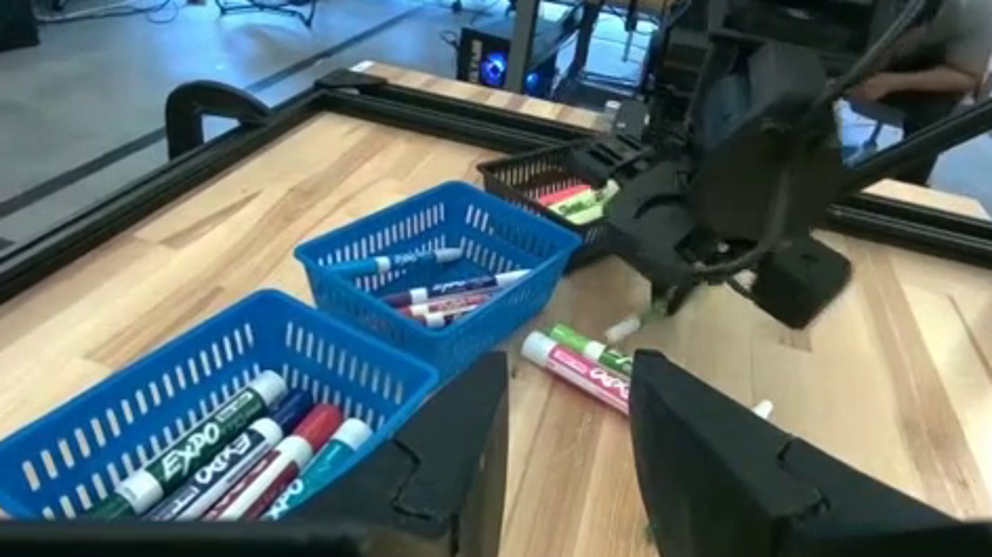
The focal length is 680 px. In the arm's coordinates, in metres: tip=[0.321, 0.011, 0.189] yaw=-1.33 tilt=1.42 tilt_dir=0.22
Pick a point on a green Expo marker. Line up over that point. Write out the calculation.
Green Expo marker: at (186, 457)
Spot straight below the gripper: below the image
Offset right in the image ≈ -0.142 m
Offset up in the image ≈ 0.141 m
Image right, in the arm's axes = (cos(yaw), sin(yaw)) = (cos(-1.33), sin(-1.33)) = (0.238, -0.971)
Image up, in the arm's axes = (-sin(yaw), cos(yaw)) = (0.971, 0.238)
Move = offset right · image right + offset up · image up = -0.142 · (0.238, -0.971) + 0.141 · (0.971, 0.238) = (0.103, 0.171) m
Target = tip + move = (0.321, 0.011) + (0.103, 0.171) = (0.424, 0.182) m
Length of the move = √(0.103² + 0.171²) = 0.200 m
Lined up before the move (within 0.02 m)? 0.200 ≥ 0.02, so no
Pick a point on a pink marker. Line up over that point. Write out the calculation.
Pink marker: at (545, 354)
Spot straight below the gripper: below the image
Offset right in the image ≈ 0.028 m
Offset up in the image ≈ 0.251 m
Image right, in the arm's axes = (cos(yaw), sin(yaw)) = (cos(-1.33), sin(-1.33)) = (0.238, -0.971)
Image up, in the arm's axes = (-sin(yaw), cos(yaw)) = (0.971, 0.238)
Move = offset right · image right + offset up · image up = 0.028 · (0.238, -0.971) + 0.251 · (0.971, 0.238) = (0.250, 0.033) m
Target = tip + move = (0.321, 0.011) + (0.250, 0.033) = (0.571, 0.044) m
Length of the move = √(0.250² + 0.033²) = 0.252 m
Lined up before the move (within 0.02 m)? 0.252 ≥ 0.02, so no
